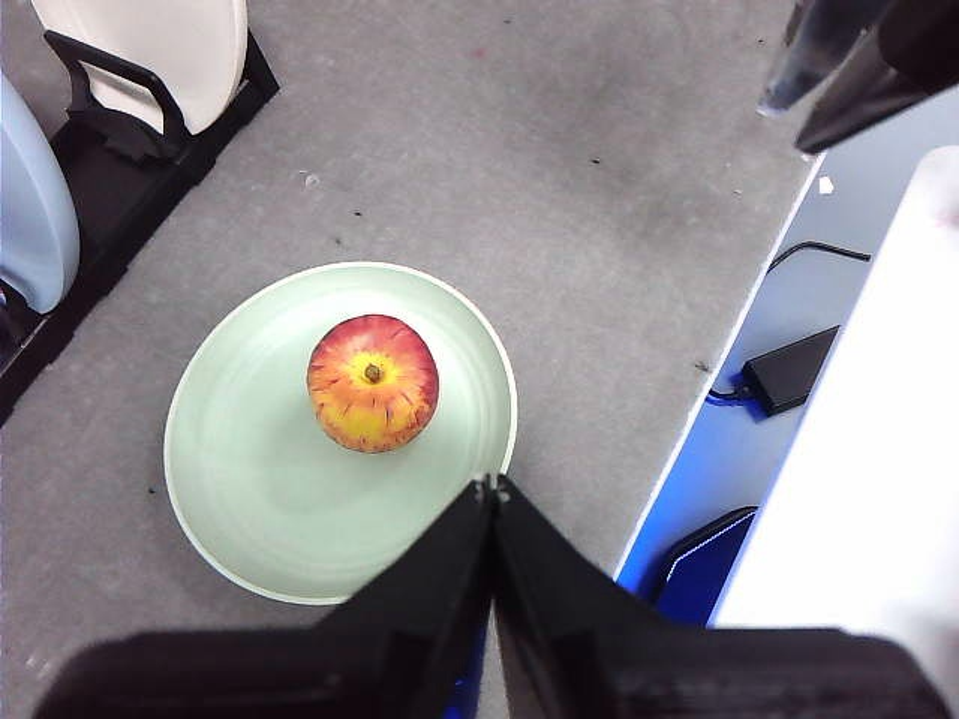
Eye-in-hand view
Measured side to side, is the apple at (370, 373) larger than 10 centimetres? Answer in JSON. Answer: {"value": false}
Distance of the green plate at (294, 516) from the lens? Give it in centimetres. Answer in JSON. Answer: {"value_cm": 38.3}
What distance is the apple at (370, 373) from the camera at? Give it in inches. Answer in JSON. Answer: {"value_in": 13.1}
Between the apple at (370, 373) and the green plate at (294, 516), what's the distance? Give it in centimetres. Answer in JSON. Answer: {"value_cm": 10.8}
